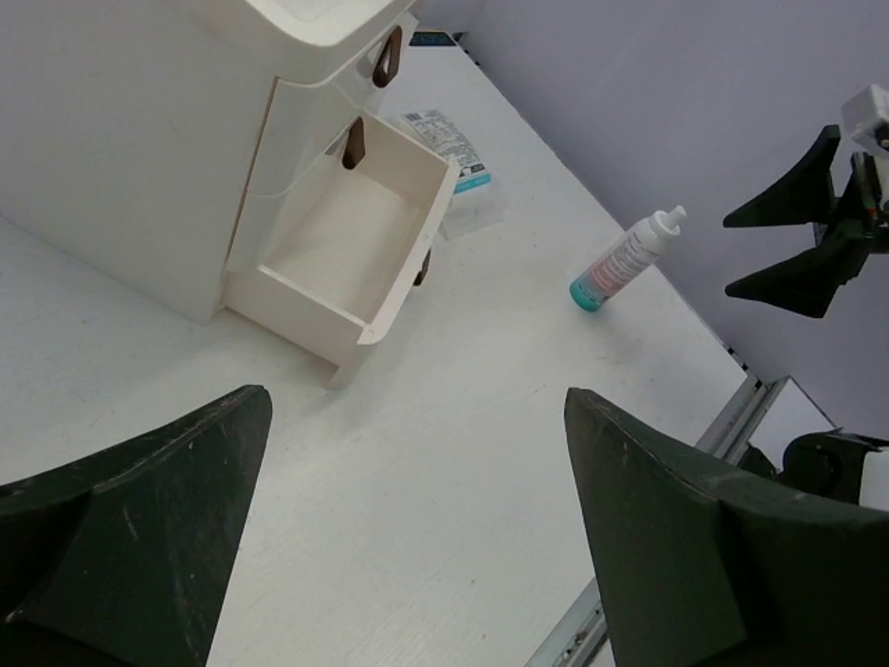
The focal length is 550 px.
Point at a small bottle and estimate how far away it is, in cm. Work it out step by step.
Pixel: (646, 239)
Opposite edges: (578, 305), (682, 207)
Apparent size = √((682 − 578)² + (305 − 207)²) = 143 px
True size ≈ 15.7 cm
Depth = focal length × true size / apparent size = 550 × 15.7 / 143 = 60.4 cm
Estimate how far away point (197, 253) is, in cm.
35.7
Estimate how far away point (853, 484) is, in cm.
47.0
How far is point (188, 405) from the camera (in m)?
0.387
